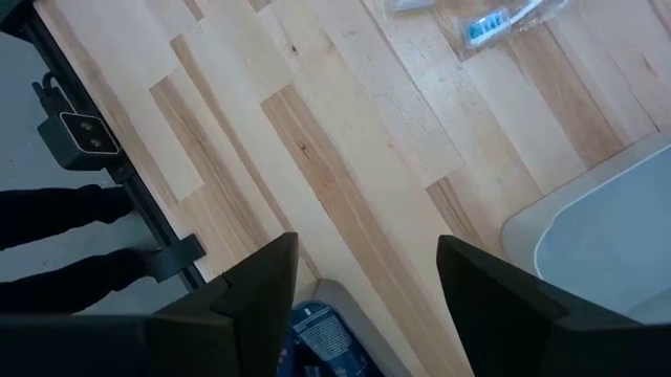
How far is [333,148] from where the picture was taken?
320mm

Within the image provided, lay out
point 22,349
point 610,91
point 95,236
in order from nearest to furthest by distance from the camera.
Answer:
point 22,349 < point 610,91 < point 95,236

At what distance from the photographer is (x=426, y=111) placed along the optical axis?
31.0cm

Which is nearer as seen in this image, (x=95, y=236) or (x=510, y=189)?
(x=510, y=189)

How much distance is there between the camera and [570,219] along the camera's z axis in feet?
0.991

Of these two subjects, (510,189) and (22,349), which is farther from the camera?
(510,189)

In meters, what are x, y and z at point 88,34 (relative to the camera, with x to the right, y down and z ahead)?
(-0.248, -0.157, 0.337)

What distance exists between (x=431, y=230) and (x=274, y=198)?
15.1cm

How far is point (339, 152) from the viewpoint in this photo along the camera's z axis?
319mm

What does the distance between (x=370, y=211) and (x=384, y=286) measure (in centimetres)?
7.3

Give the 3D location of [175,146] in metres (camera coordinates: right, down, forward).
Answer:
(-0.158, -0.044, 0.333)

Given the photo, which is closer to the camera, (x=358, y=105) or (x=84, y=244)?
(x=358, y=105)

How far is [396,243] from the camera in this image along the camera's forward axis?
12.52 inches

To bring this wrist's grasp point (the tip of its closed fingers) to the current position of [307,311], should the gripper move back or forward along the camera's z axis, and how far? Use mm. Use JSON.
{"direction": "forward", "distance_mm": 169}

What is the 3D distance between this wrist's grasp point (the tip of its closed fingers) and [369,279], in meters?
0.224

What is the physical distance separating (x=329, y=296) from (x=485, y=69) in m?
0.244

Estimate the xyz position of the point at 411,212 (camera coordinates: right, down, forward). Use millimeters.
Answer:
(71, 20, 315)

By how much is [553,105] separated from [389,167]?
0.155 metres

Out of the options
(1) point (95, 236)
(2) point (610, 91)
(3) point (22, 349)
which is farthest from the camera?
(1) point (95, 236)

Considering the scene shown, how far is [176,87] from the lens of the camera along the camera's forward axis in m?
0.331

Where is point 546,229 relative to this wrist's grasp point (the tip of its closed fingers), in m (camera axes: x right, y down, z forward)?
(0.134, 0.008, 0.121)

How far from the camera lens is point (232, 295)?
0.215ft

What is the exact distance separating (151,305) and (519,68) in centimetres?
126.1

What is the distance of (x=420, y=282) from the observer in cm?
31.7

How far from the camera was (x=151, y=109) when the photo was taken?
33.4cm

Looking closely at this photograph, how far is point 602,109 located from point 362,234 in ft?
0.786

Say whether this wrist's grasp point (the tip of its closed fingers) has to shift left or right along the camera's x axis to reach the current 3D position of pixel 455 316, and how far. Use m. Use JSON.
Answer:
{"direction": "right", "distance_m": 0.022}
